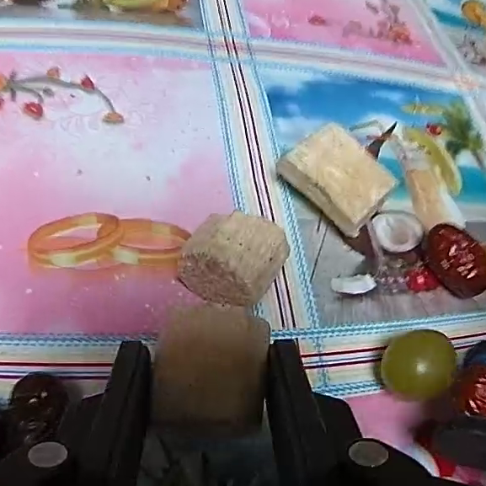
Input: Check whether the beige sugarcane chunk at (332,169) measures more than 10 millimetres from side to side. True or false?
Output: true
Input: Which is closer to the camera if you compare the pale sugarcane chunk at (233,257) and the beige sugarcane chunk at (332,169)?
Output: the pale sugarcane chunk
